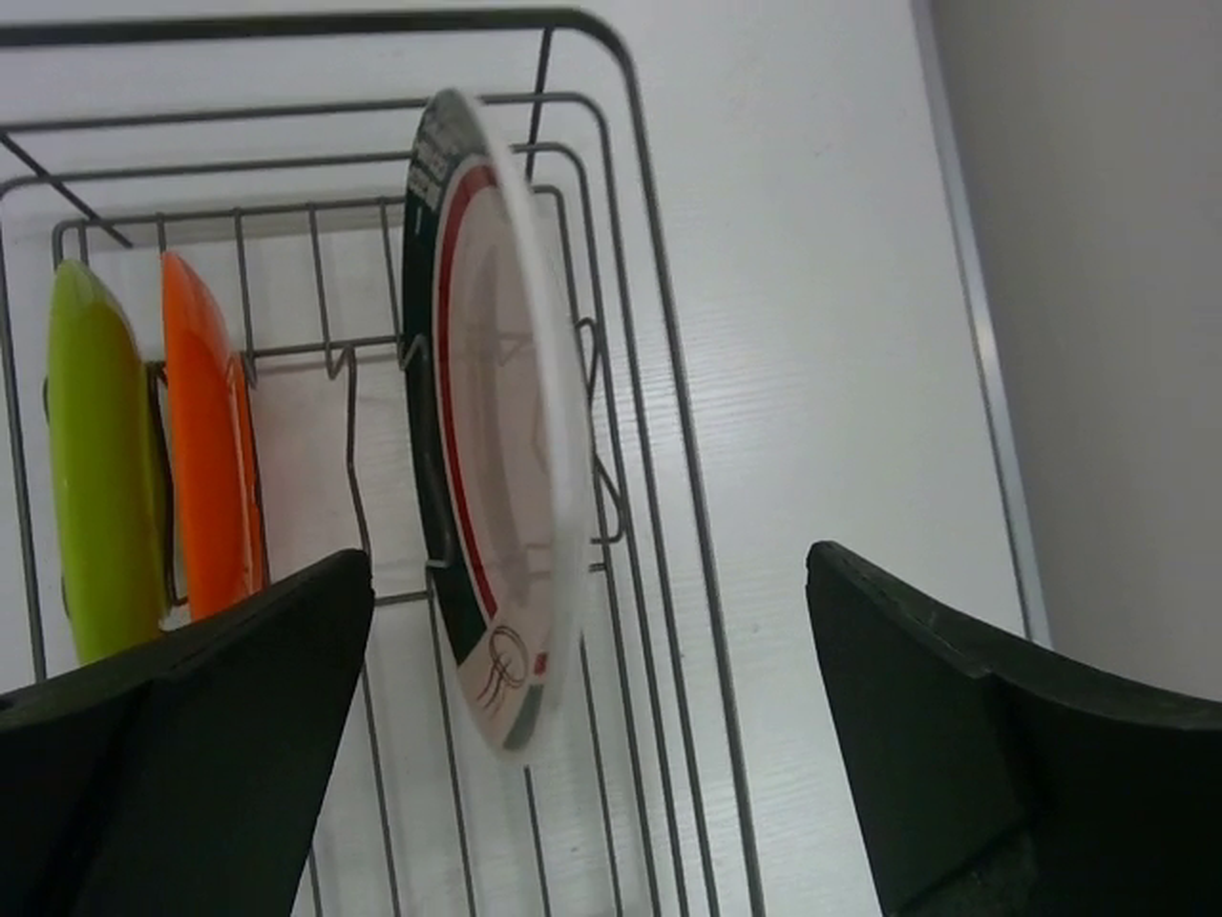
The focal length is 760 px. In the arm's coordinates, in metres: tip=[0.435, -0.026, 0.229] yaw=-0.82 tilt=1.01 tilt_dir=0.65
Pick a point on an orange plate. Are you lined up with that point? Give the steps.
Orange plate: pixel (207, 459)
Going straight down, the gripper lands at: (581, 561)
Gap right in the image ≈ -0.094 m
Gap up in the image ≈ 0.027 m
Image right, in the arm's axes = (cos(yaw), sin(yaw)) = (cos(-0.82), sin(-0.82)) = (0.682, -0.731)
Image up, in the arm's axes = (-sin(yaw), cos(yaw)) = (0.731, 0.682)
Move = gap right × image right + gap up × image up = -0.094 × (0.682, -0.731) + 0.027 × (0.731, 0.682) = (-0.044, 0.087) m
New position = tip + move = (0.435, -0.026) + (-0.044, 0.087) = (0.391, 0.061) m
Length of the move = √((-0.044)² + 0.087²) = 0.097 m
Lined up (within 0.02 m)? 0.097 ≥ 0.02, so no
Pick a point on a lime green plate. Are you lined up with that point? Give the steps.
Lime green plate: pixel (86, 470)
Going straight down, the gripper lands at: (581, 561)
Gap right in the image ≈ -0.123 m
Gap up in the image ≈ 0.024 m
Image right, in the arm's axes = (cos(yaw), sin(yaw)) = (cos(-0.82), sin(-0.82)) = (0.682, -0.731)
Image up, in the arm's axes = (-sin(yaw), cos(yaw)) = (0.731, 0.682)
Move = gap right × image right + gap up × image up = -0.123 × (0.682, -0.731) + 0.024 × (0.731, 0.682) = (-0.066, 0.106) m
New position = tip + move = (0.435, -0.026) + (-0.066, 0.106) = (0.369, 0.080) m
Length of the move = √((-0.066)² + 0.106²) = 0.125 m
Lined up (within 0.02 m)? 0.125 ≥ 0.02, so no
